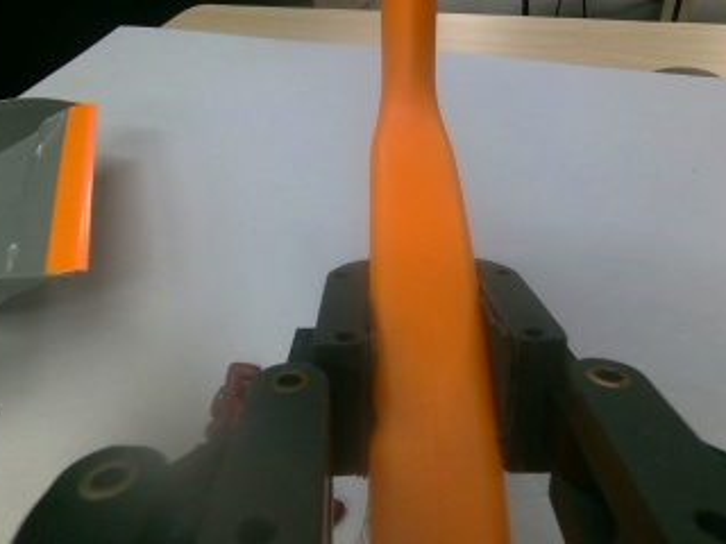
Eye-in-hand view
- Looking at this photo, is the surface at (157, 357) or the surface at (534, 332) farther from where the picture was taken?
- the surface at (157, 357)
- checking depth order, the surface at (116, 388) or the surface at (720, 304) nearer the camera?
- the surface at (720, 304)
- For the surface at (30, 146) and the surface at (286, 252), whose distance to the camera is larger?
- the surface at (30, 146)
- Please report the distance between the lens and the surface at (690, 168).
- approx. 23.3 cm
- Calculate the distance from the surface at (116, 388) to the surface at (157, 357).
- approx. 2.2 cm
